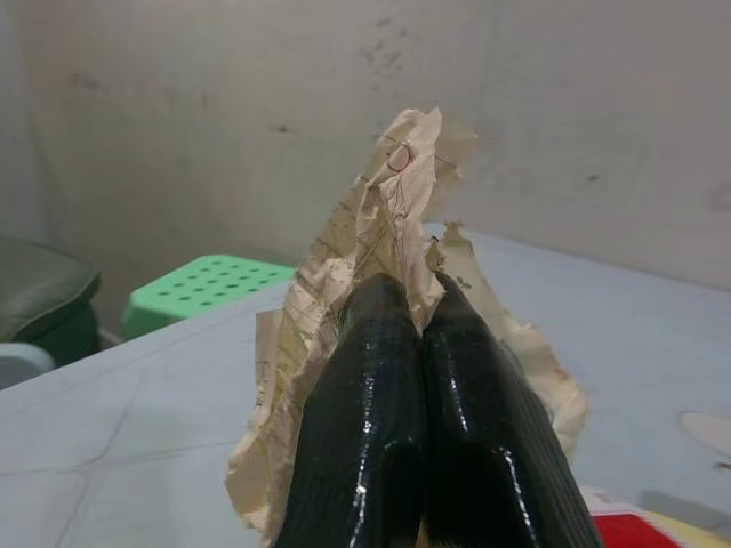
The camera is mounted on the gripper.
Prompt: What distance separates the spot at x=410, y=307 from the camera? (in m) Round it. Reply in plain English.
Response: Looking through the camera, the spot at x=410, y=307 is about 0.08 m away.

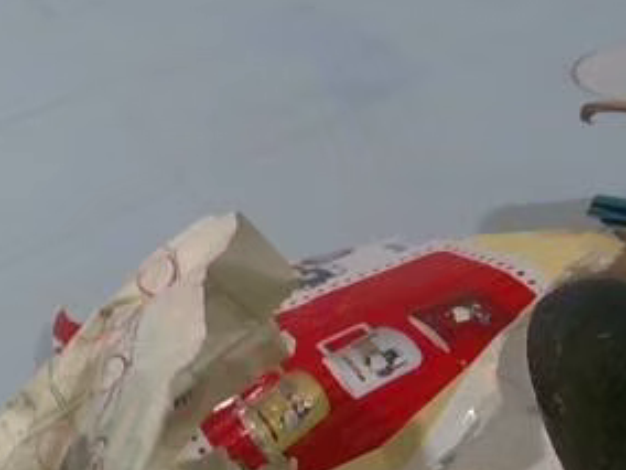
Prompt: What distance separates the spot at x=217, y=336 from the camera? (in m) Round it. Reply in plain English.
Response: Looking through the camera, the spot at x=217, y=336 is about 0.13 m away.

